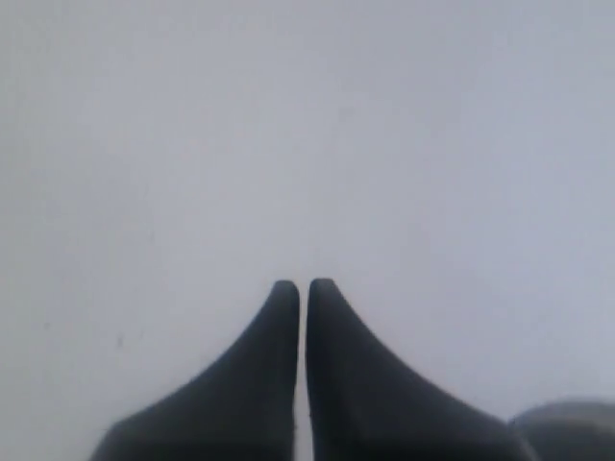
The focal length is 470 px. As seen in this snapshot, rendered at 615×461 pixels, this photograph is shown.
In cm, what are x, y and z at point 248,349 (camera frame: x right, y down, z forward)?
(-1.0, 2.4, 8.1)

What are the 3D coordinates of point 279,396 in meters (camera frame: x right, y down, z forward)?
(-0.004, 0.025, 0.065)

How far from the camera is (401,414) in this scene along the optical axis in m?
0.061

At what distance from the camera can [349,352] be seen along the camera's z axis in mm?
80

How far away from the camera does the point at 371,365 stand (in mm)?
79

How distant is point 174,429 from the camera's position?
0.176 ft

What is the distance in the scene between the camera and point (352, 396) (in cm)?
6.5

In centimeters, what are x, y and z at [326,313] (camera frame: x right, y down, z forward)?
(0.4, 2.1, 9.5)

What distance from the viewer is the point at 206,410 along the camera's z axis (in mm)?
60

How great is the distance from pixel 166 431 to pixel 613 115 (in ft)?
1.348

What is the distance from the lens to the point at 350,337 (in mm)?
86

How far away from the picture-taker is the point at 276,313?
0.312 ft

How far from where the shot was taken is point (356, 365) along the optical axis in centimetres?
8.0

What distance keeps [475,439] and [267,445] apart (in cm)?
2.4
